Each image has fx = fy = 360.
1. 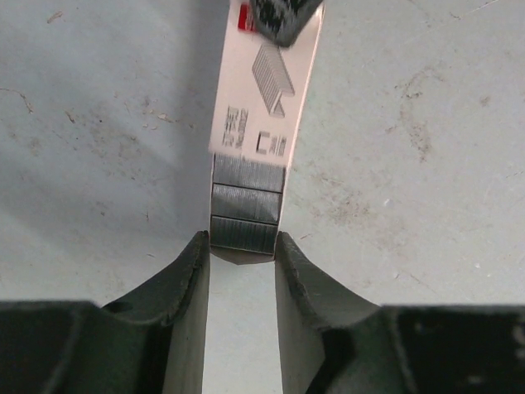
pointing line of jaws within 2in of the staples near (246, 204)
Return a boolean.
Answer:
True
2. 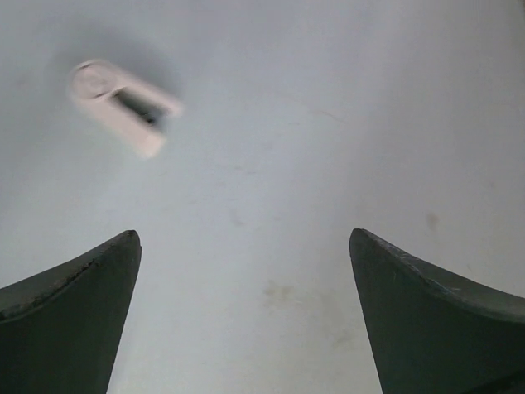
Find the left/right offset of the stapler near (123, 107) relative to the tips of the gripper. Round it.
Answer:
Left by 3in.
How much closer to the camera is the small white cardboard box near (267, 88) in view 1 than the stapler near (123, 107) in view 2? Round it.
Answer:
4in.
